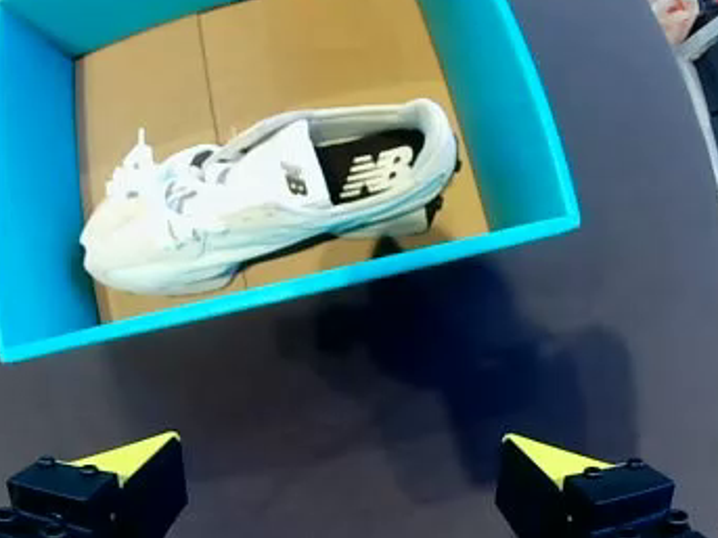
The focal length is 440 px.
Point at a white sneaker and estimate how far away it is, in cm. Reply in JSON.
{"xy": [306, 176], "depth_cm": 25.2}
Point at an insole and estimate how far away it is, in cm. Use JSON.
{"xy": [363, 166], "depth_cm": 31.7}
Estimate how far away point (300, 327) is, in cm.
36.3
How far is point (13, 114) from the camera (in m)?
0.259
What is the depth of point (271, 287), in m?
0.222
